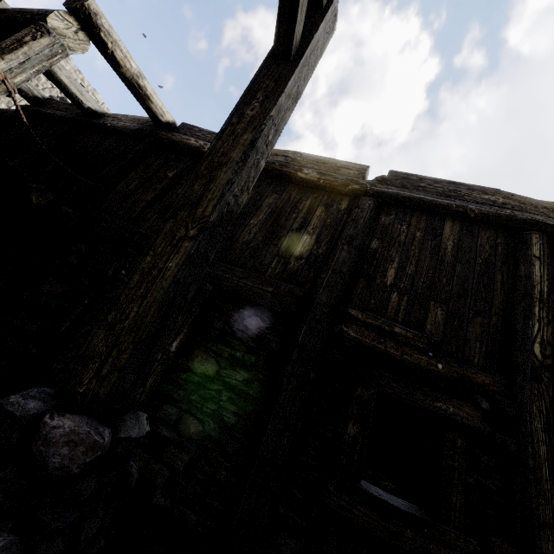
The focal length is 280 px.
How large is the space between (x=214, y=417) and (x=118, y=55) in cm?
595

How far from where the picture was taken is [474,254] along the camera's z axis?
156 inches

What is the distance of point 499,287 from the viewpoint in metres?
3.67

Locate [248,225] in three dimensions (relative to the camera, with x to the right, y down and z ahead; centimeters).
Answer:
(-47, -87, 466)

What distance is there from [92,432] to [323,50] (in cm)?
326

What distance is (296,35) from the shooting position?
2051mm

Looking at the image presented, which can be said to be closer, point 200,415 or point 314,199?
point 200,415

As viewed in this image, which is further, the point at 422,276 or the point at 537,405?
the point at 422,276

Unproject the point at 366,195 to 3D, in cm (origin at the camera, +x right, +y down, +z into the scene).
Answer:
(151, -138, 468)

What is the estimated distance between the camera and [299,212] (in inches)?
185

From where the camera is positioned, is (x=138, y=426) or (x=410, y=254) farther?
(x=410, y=254)

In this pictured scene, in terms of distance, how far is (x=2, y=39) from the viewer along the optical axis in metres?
4.49

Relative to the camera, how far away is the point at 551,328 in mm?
3283

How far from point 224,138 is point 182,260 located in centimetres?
94

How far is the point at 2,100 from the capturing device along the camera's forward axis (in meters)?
13.1

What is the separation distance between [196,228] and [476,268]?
3.91 m

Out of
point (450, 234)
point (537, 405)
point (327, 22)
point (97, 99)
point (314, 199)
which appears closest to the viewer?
point (327, 22)

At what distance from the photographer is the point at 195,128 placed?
6.19 m

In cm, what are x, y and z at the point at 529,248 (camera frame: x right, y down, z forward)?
(345, -38, 379)

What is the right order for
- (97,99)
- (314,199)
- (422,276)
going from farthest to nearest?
(97,99) > (314,199) > (422,276)

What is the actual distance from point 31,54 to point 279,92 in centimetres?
412

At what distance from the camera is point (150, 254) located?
164 centimetres

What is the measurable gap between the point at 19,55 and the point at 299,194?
14.1 ft
